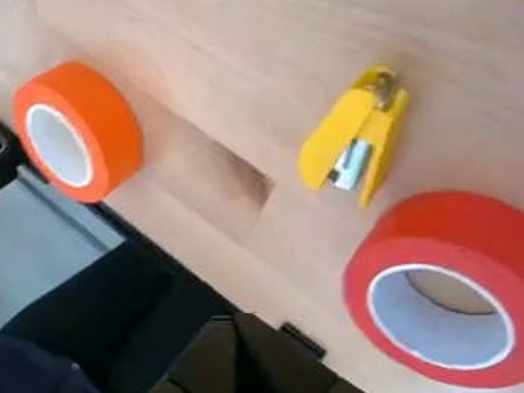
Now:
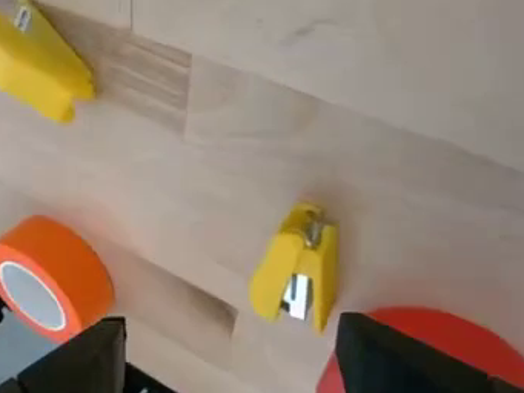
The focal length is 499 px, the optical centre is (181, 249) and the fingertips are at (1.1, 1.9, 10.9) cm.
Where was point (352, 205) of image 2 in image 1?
[434, 70]
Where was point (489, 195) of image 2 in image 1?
out of view
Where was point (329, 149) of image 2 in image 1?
[427, 1]
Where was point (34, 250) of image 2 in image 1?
[70, 95]
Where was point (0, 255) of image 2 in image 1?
[32, 97]
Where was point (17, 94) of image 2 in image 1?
out of view
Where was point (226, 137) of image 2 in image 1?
out of view
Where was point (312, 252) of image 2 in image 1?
[382, 114]
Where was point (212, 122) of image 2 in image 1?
out of view
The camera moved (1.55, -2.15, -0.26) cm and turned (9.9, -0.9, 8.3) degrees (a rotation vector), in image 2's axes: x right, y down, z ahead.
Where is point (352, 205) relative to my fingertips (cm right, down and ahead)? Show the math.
In image 1: (434, 70)
Lens distortion: small
Without the rotation = (434, 70) rotated by (-9.9, 0.9, -8.3) degrees = (409, 128)
Parallax in y = 128 − 205 = -77 px
Pixels from centre = 128 − 249 = -121 px
Depth = (focal length × move down − pixels from centre × move ahead) ÷ parallax = (499 × (-2.15) − (-121) × (-0.26)) ÷ (-77) = (-1072.85 − 31.46) ÷ (-77) = -1104.31 ÷ (-77) = 14.3 cm
Right of the camera = (x − centre x) × depth ÷ focal length = (352 − 181) × 14.3 ÷ 499 = 4.9 cm
Down from the camera = (y − centre y) × depth ÷ focal length = (205 − 249) × 14.3 ÷ 499 = -1.3 cm
Offset = (right, down, depth) − fingertips = (4.9, -1.3, 14.3) − (1.1, 1.9, 10.9) = (3.8, -3.2, 3.4) cm
Between the fingers? no
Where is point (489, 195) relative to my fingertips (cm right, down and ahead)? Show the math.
In image 1: out of view, so can't triangulate
Depth by eye ≈ 11.9 cm
Right of the camera = (x − centre x) × depth ÷ focal length = (489 − 181) × 11.9 ÷ 499 = 7.3 cm
Down from the camera = (y − centre y) × depth ÷ focal length = (195 − 249) × 11.9 ÷ 499 = -1.3 cm
Offset = (right, down, depth) − fingertips = (7.3, -1.3, 11.9) − (1.1, 1.9, 10.9) = (6.2, -3.2, 1.0) cm
Between the fingers? no
